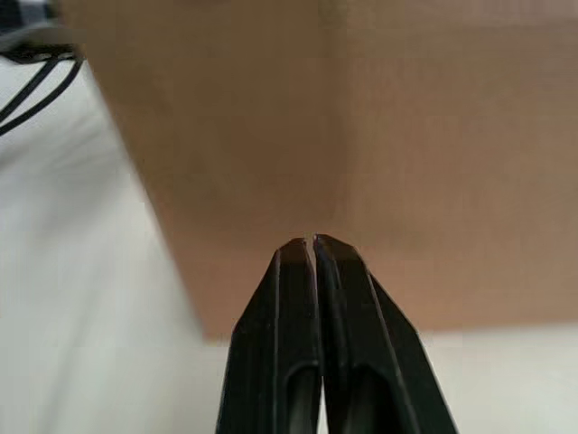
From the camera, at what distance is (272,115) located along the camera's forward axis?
8.2 centimetres

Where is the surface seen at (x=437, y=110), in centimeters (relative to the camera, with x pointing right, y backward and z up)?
(3.5, -8.2, 2.4)

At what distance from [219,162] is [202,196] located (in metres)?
0.012

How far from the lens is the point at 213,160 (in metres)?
0.090

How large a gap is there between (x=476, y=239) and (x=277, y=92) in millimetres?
73

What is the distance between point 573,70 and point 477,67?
0.068 feet

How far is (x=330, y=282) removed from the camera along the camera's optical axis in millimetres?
70

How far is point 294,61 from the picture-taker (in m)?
0.074

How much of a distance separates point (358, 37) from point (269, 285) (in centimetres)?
5.4

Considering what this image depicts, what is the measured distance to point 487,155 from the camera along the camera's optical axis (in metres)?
0.088

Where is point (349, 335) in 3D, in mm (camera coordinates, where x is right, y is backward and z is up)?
(11, -61, -20)

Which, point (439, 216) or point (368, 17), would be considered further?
point (439, 216)

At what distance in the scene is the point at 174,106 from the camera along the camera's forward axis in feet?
0.266

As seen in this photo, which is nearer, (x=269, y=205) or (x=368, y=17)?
(x=368, y=17)

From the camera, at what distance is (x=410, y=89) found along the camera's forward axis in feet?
0.259

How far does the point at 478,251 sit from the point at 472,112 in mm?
48

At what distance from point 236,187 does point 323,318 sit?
4.2 cm

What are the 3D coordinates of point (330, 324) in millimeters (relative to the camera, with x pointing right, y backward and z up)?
(9, -66, -20)

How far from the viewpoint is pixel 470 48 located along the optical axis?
73 millimetres

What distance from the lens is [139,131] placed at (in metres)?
0.085

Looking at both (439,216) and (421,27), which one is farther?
(439,216)
